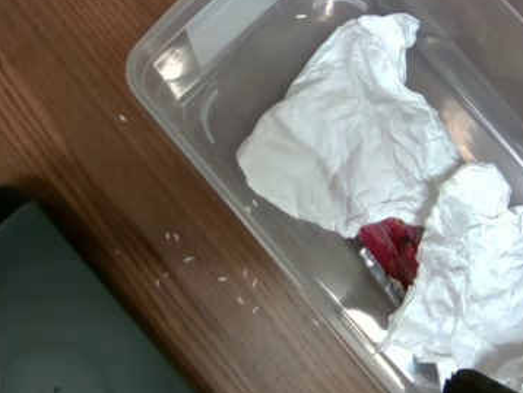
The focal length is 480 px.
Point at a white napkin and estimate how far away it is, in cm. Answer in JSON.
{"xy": [349, 158], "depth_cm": 30.5}
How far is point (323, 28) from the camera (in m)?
0.338
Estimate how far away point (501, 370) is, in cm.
32.0
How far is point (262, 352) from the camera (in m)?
0.345
